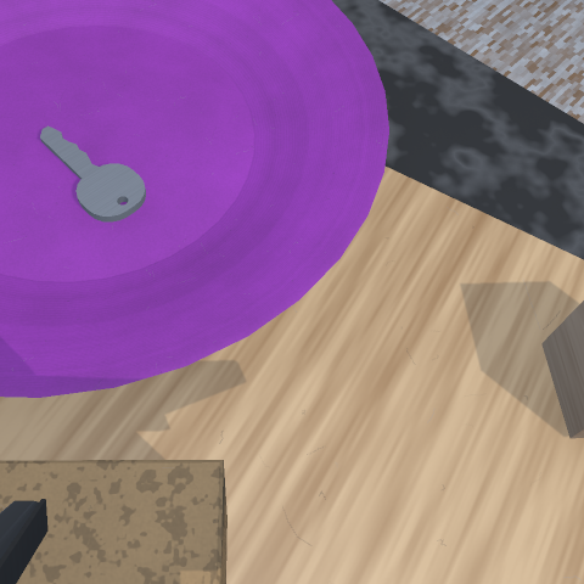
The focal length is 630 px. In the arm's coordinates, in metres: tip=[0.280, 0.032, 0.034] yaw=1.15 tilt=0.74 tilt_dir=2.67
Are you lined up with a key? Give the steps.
Key: at (99, 181)
Going straight down, the gripper lands at: (291, 573)
Error right in the image: about -0.070 m
Error up in the image: about 0.131 m
Image right, in the arm's axes = (cos(yaw), sin(yaw)) = (cos(1.15), sin(1.15)) = (0.408, 0.913)
Image up, in the arm's axes = (-sin(yaw), cos(yaw)) = (-0.913, 0.408)
Move = error right * image right + error up * image up = -0.070 * (0.408, 0.913) + 0.131 * (-0.913, 0.408) = (-0.148, -0.010) m
New position = tip + move = (0.280, 0.032) + (-0.148, -0.010) = (0.132, 0.022) m
Length of the move = sqrt((-0.148)^2 + (-0.010)^2) = 0.148 m
Lined up (within 0.02 m)? 0.148 >= 0.02, so no
